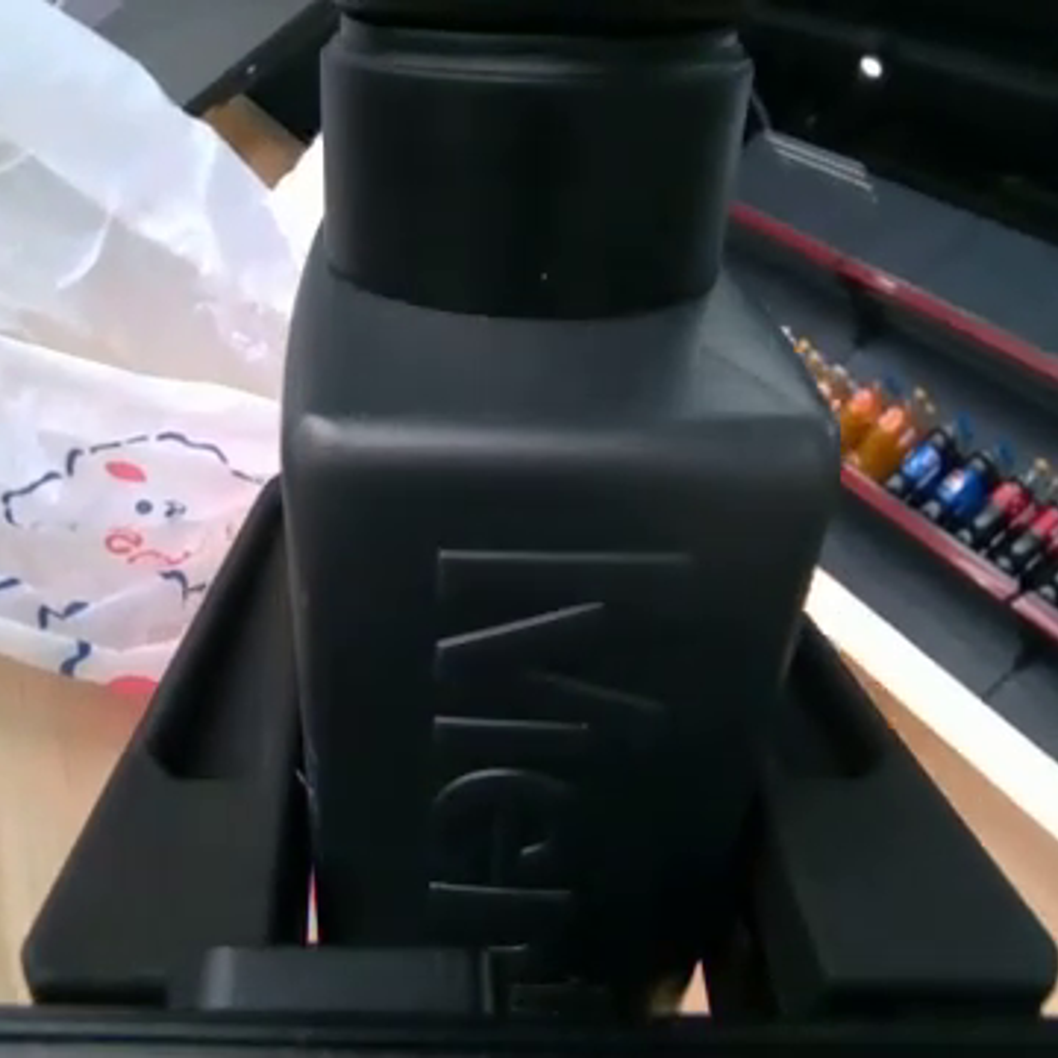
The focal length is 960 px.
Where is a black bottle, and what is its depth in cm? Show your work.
Position in the image: (556, 430)
Edges: (285, 502), (832, 507)
Span in the image = √((832 − 285)² + (507 − 502)²) = 547 px
Physical span ≈ 3.6 cm
Depth = focal length × physical span ÷ span in the image = 960 × 3.6 ÷ 547 = 6.3 cm
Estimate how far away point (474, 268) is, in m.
0.068
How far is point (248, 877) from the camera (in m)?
0.071
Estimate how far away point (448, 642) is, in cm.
6.7
